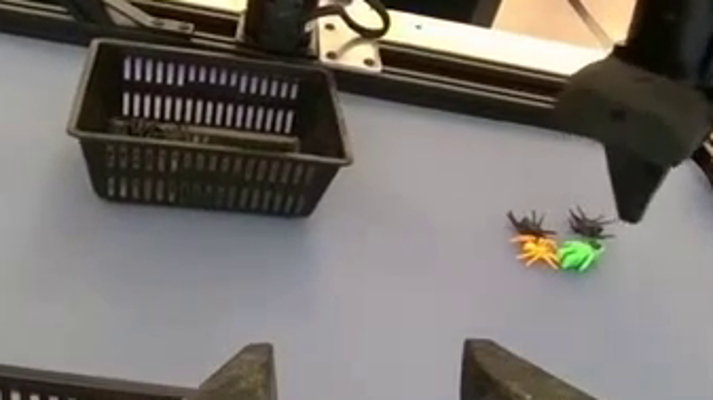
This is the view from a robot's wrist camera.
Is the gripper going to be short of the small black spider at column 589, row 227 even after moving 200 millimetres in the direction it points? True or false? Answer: true
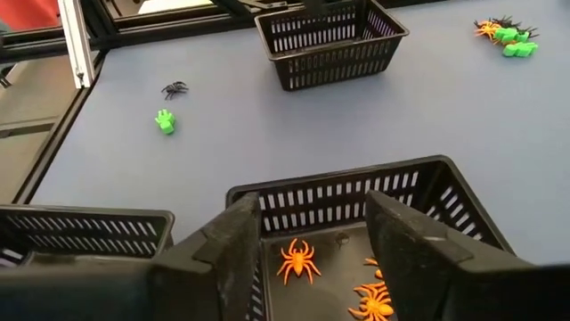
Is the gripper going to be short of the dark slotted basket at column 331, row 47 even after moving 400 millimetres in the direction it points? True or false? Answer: false
